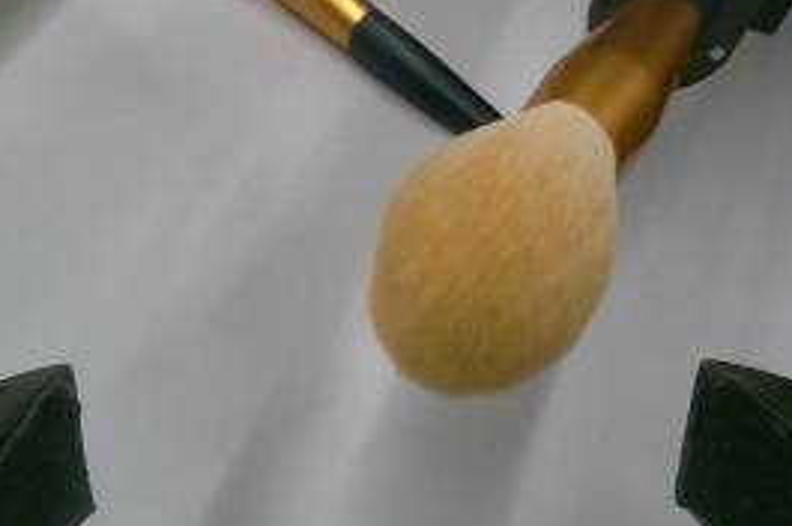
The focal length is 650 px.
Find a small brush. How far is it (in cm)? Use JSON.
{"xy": [428, 88], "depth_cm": 21.7}
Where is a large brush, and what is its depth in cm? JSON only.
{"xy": [500, 222], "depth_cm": 11.2}
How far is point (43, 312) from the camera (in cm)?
17.8
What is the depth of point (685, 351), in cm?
20.1
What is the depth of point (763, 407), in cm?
7.7
